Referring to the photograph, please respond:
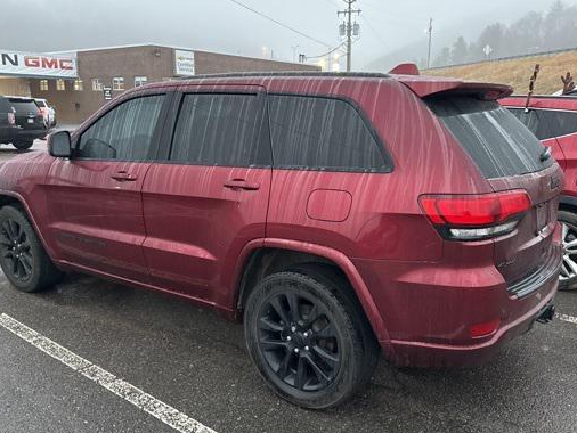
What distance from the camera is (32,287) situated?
14.6 feet

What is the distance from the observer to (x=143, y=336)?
374 cm

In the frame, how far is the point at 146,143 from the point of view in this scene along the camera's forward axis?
11.5 ft

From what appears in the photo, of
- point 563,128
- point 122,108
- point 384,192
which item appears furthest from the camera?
point 563,128

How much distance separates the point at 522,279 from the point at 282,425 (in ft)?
4.74

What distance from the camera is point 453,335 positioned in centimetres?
240

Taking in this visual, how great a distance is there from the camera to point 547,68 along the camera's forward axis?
174 ft

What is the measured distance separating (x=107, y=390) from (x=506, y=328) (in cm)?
222

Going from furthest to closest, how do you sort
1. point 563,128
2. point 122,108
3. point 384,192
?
point 563,128 → point 122,108 → point 384,192

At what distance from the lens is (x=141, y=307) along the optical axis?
428cm

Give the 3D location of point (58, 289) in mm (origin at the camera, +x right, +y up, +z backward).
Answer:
(-2014, -646, -4631)

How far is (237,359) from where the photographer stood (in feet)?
11.2

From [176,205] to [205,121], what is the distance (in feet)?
1.78

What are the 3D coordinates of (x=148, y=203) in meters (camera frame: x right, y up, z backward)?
(-0.89, 0.08, -3.39)

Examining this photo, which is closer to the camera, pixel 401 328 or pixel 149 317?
pixel 401 328

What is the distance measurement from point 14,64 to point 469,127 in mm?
40108

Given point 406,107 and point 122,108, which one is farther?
point 122,108

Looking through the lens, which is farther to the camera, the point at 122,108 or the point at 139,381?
the point at 122,108

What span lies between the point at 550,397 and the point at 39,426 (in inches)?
110

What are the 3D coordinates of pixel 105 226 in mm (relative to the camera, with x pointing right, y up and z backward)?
(-1287, -69, -3728)

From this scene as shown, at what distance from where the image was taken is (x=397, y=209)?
2.39m

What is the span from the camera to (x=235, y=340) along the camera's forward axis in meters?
3.69

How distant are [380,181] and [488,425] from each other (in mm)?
1408
